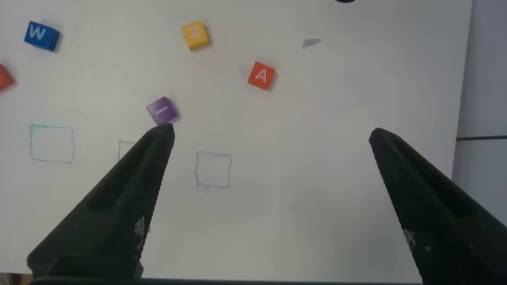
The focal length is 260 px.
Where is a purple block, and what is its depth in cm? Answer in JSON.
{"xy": [162, 110], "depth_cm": 35.1}
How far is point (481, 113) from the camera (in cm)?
37.5
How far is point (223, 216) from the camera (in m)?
0.37
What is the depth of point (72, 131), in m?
0.36
